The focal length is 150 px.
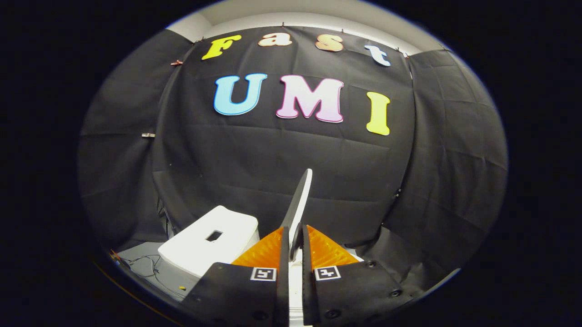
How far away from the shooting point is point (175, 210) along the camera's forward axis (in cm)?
86.9

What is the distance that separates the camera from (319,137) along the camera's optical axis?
0.81 m

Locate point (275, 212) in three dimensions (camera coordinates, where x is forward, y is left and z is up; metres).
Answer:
(0.946, 0.135, -0.364)

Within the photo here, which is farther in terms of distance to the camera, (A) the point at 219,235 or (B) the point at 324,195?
(B) the point at 324,195

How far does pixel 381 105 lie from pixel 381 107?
19 millimetres

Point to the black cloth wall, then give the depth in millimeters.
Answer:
(281, 154), 842 millimeters

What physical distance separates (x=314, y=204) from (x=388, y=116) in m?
0.82

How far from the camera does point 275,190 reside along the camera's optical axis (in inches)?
35.48

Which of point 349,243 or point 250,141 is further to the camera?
point 349,243

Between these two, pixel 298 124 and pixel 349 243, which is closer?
pixel 298 124

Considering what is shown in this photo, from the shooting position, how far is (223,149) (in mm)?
838

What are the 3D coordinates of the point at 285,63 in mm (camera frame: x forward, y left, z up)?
(705, 60, 755)

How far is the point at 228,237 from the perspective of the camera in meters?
0.41

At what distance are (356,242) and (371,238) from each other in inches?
5.50

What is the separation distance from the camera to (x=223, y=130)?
804 mm

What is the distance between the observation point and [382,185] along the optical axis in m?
0.86

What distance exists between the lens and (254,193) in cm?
91.1

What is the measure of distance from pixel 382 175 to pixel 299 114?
0.69m
